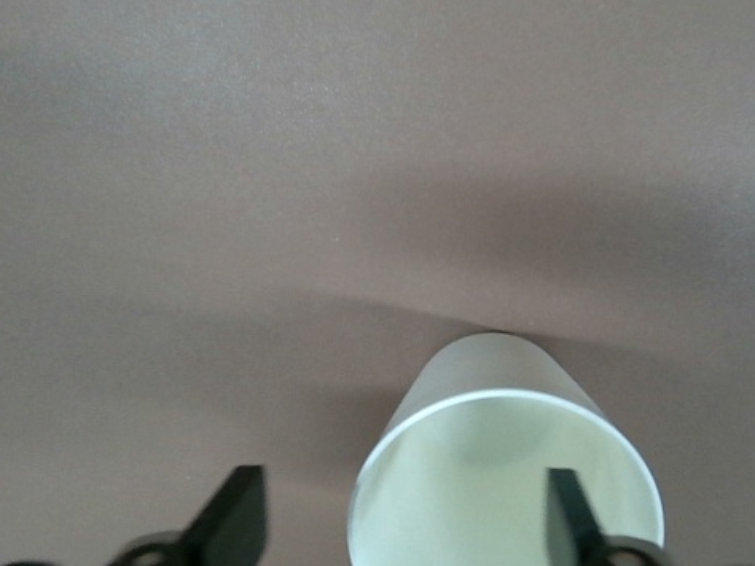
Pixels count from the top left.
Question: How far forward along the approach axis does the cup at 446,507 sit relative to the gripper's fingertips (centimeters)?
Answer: 4.0

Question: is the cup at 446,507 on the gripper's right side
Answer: yes

